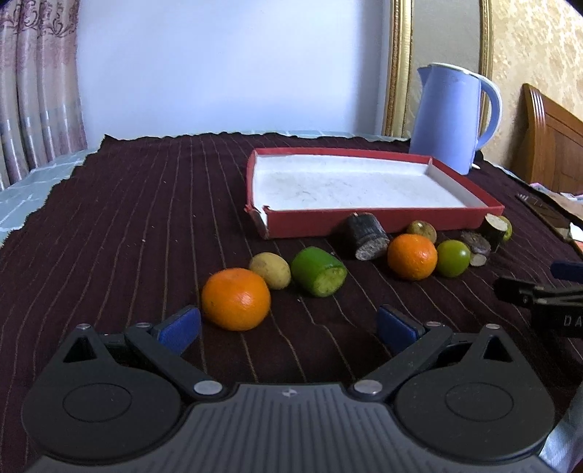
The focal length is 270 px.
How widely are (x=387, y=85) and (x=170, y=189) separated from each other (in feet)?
2.461

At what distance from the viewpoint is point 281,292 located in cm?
19.5

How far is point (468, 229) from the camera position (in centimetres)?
28.7

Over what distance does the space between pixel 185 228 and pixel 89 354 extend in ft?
0.659

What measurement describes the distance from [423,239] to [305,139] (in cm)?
45.4

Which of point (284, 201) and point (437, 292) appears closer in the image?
point (437, 292)

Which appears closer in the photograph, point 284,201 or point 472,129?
point 284,201

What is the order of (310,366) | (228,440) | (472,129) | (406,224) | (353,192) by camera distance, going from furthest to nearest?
(472,129) → (353,192) → (406,224) → (310,366) → (228,440)

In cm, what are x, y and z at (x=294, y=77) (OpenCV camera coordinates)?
(1.7, -56.1, 80.7)

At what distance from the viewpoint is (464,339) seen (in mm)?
78

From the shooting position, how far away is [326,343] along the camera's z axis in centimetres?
14.8

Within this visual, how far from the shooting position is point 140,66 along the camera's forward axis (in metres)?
0.748

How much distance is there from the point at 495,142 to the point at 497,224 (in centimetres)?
91.4

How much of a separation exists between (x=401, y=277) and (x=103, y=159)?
23.96 inches

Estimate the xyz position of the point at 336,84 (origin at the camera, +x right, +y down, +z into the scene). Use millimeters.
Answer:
(164, -543, 818)

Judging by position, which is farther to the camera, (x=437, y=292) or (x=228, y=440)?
(x=437, y=292)

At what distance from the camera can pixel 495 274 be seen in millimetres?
208

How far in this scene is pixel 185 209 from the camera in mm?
294

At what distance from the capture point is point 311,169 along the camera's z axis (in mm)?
400

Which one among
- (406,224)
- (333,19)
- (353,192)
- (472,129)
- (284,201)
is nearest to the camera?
(406,224)

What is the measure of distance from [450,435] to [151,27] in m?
1.169

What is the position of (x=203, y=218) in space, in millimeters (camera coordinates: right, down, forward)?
(-90, -25, 279)

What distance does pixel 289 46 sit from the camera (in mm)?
745
